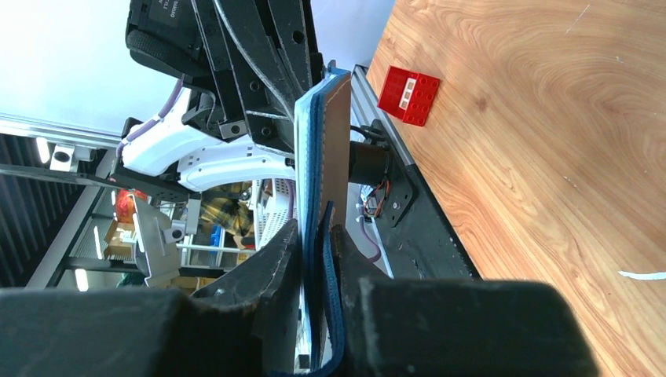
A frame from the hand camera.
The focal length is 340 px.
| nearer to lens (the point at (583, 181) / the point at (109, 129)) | The point at (583, 181). |
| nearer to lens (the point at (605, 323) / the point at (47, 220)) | The point at (605, 323). |
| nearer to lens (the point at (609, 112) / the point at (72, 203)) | The point at (609, 112). |
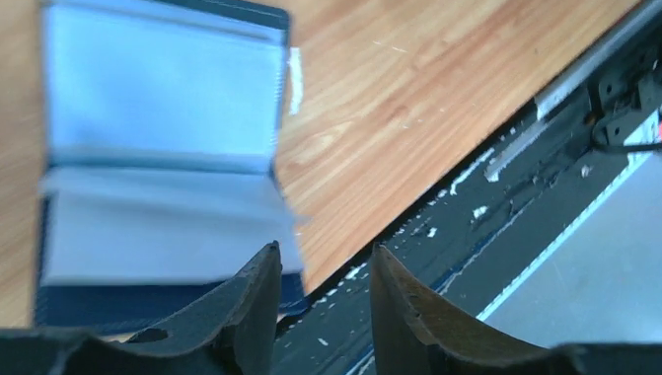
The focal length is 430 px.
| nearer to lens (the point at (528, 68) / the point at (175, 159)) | The point at (175, 159). |
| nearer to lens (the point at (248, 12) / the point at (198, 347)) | The point at (198, 347). |
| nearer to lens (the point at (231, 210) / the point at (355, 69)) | The point at (231, 210). |
